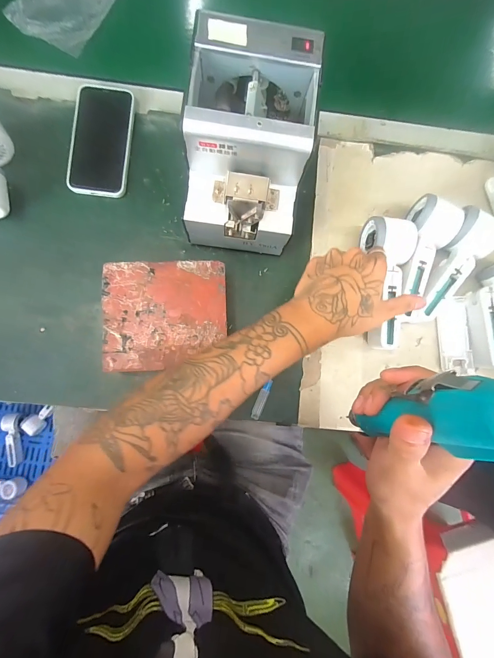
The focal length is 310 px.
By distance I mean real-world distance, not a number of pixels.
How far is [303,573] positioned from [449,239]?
1203mm

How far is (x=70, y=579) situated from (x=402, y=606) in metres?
0.292

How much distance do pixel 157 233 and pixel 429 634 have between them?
1.737ft

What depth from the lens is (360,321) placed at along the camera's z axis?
32.3 cm

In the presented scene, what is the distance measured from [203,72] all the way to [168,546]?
19.09 inches

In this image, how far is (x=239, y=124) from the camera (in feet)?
0.938

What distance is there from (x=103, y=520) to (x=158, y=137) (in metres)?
0.449

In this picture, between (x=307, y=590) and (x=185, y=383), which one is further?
(x=307, y=590)

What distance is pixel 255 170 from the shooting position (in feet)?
1.093

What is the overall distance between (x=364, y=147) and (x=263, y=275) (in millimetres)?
242

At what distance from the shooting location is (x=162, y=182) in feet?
1.399

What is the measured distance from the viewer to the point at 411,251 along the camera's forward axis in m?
0.392

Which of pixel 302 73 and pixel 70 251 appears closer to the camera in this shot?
pixel 302 73

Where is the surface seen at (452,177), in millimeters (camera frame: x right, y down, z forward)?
(298, -219, 449)

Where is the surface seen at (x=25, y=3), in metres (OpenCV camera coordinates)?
(-0.308, -0.453, 0.431)

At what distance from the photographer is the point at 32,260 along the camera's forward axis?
0.400 meters

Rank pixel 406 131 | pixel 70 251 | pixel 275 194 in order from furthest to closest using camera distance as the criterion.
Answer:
pixel 406 131 → pixel 70 251 → pixel 275 194

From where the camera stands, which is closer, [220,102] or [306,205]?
[220,102]

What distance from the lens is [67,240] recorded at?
15.89 inches

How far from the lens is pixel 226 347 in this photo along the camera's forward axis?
305 mm

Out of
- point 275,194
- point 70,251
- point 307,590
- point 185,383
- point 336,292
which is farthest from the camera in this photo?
point 307,590

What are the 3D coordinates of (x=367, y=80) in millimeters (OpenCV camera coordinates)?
(369, -761, 950)

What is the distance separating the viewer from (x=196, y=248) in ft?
1.377
